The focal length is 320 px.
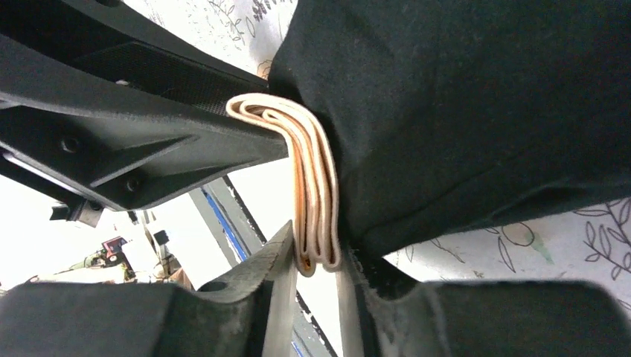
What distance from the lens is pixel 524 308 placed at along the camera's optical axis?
32 mm

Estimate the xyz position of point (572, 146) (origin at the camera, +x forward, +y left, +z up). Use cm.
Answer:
(6.4, -5.1, 0.7)

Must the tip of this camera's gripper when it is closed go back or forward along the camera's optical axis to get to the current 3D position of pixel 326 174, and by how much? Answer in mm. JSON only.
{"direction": "back", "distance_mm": 33}

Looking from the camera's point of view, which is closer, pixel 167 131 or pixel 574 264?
pixel 574 264

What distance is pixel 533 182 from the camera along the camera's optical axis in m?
0.071

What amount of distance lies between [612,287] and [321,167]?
0.085 m

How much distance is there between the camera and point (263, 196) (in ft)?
0.704

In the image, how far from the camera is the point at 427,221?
0.305ft

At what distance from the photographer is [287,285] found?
101 mm

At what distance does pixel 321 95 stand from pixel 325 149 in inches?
0.73

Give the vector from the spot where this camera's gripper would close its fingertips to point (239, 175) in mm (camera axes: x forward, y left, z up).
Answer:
(83, 56, 23)

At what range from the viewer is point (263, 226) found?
0.239 metres

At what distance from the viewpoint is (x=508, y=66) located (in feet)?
0.220

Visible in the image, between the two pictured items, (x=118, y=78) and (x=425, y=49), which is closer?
(x=425, y=49)

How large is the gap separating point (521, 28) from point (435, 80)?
2.1 cm

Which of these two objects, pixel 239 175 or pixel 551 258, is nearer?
pixel 551 258

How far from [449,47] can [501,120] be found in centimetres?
2.1

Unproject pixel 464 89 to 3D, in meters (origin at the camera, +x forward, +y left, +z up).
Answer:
(0.076, -0.035, 0.022)

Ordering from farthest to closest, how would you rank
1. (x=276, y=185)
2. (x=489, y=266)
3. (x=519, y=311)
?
(x=276, y=185) → (x=489, y=266) → (x=519, y=311)

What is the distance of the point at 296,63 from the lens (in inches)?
4.39

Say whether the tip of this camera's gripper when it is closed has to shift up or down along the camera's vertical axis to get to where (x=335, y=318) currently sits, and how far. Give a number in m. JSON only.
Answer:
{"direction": "down", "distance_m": 0.071}

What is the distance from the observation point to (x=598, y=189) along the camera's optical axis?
0.221 ft

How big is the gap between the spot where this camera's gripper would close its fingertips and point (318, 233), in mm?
34

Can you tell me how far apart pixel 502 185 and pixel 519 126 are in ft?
0.047

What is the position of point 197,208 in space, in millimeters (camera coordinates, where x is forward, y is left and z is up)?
(351, 132, -29)

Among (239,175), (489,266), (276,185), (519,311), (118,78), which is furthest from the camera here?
(239,175)

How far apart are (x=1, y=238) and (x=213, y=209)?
194.0cm
